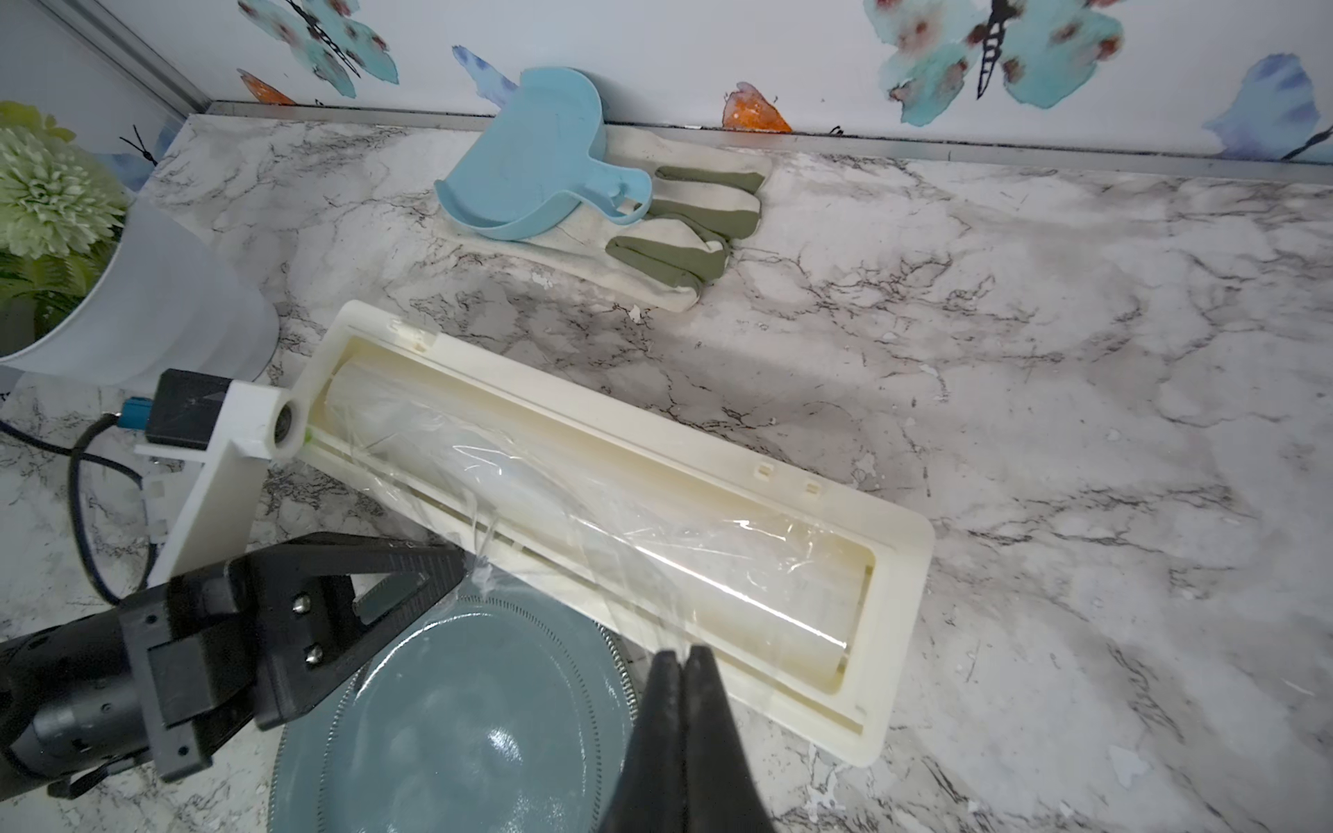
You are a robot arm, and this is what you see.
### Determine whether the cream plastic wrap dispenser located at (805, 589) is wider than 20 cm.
No

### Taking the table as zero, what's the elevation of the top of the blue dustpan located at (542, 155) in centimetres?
Its top is 4.1 cm up.

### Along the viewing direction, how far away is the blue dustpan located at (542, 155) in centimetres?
38.3 cm or so.

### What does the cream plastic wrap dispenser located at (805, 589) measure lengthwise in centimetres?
31.1 cm or so.

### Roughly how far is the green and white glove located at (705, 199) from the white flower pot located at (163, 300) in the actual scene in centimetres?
Roughly 36.7 cm.

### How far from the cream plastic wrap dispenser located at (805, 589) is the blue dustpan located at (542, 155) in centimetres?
My estimate is 36.4 cm.

